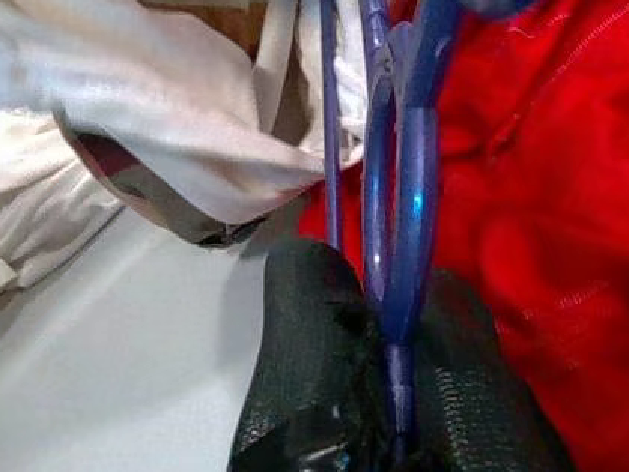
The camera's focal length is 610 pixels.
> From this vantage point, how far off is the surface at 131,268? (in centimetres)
~30.9 centimetres
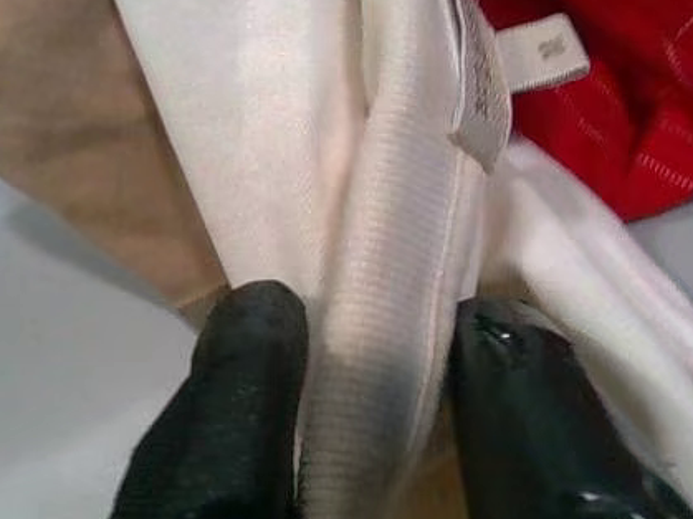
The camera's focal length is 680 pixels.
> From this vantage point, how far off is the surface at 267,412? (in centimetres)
~6.7 centimetres
